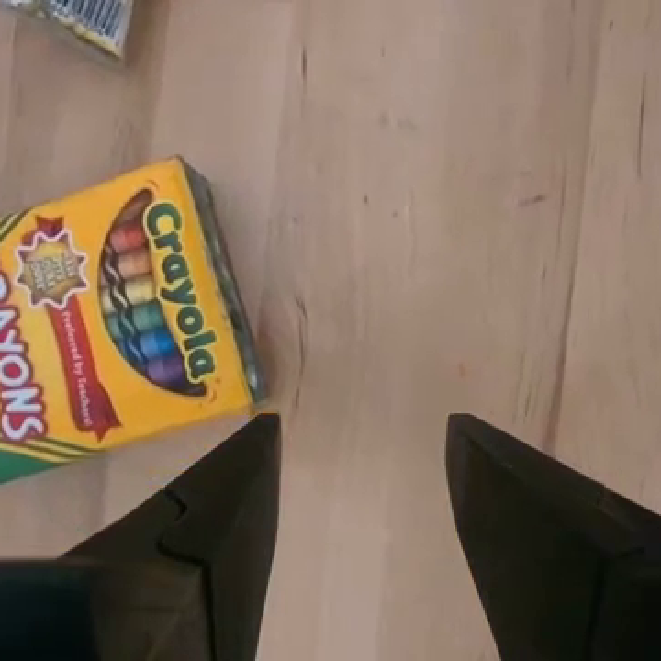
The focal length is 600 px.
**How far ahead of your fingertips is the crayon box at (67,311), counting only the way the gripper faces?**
I'd say 6.1 centimeters.

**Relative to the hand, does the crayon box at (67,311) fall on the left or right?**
left

